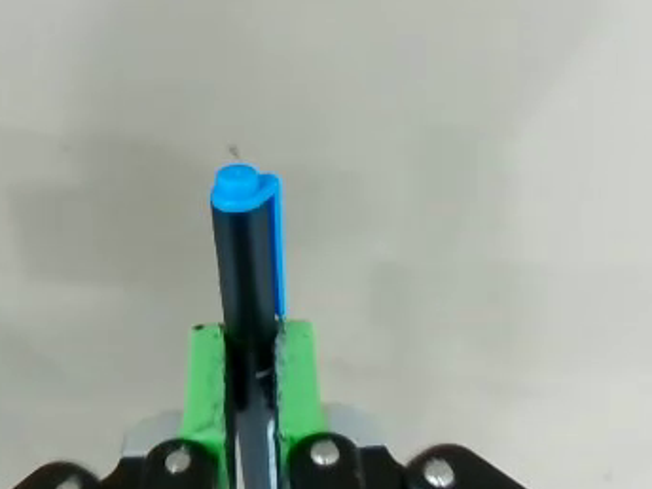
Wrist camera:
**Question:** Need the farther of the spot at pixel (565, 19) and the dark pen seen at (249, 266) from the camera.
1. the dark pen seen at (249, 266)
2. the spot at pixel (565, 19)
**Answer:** 2

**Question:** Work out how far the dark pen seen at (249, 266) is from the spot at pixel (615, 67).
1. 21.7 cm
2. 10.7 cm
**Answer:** 2

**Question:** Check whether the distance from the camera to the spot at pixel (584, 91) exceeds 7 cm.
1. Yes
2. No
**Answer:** 1

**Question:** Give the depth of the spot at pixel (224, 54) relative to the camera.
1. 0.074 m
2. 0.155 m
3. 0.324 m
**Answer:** 2

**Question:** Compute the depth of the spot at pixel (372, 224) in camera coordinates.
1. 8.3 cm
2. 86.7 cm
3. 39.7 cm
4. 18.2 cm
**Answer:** 4

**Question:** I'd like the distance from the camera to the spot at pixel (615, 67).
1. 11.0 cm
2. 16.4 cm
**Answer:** 2

